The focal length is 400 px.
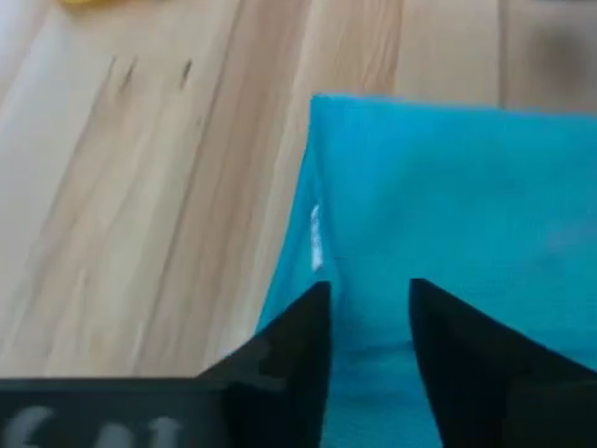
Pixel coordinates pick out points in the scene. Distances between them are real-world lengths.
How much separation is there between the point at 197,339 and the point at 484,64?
0.520 ft

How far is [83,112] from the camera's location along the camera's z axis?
184 mm

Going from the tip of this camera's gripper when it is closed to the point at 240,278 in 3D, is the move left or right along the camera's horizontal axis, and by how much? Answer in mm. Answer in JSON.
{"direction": "left", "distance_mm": 39}

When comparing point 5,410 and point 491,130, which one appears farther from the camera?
point 491,130

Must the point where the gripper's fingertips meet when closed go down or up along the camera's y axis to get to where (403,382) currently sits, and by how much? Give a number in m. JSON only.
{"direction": "down", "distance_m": 0.028}

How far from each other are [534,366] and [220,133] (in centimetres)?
14.4

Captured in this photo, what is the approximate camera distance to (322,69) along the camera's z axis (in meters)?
0.175

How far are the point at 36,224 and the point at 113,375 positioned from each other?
7.0 cm

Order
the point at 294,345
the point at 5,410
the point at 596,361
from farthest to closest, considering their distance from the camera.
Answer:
the point at 596,361 → the point at 294,345 → the point at 5,410

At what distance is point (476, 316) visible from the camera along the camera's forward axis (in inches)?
3.07

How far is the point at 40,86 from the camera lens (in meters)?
0.193

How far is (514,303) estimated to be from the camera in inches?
4.88

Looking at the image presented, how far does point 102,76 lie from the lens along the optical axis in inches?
7.51

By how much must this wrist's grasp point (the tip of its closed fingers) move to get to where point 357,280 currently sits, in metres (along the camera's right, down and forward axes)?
(0.001, -0.001, 0.024)

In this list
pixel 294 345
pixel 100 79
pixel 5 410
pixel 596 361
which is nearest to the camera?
pixel 5 410

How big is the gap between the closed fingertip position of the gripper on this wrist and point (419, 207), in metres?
0.047

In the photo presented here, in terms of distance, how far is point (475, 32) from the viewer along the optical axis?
0.565 ft

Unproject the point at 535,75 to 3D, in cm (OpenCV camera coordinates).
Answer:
(9.9, -6.2, 16.0)

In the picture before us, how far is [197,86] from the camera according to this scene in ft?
0.595

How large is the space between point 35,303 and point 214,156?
0.085 m

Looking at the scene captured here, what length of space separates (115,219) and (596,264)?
0.174 m

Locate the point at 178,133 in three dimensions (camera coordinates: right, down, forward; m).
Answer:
(-0.050, -0.038, 0.173)

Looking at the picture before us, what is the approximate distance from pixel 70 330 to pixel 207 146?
85 millimetres

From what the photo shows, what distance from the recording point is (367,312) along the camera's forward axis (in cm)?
12.8

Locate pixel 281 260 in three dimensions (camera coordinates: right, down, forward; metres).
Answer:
(-0.006, 0.013, 0.145)

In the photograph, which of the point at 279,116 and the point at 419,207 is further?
the point at 279,116

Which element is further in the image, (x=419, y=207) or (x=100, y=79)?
(x=100, y=79)
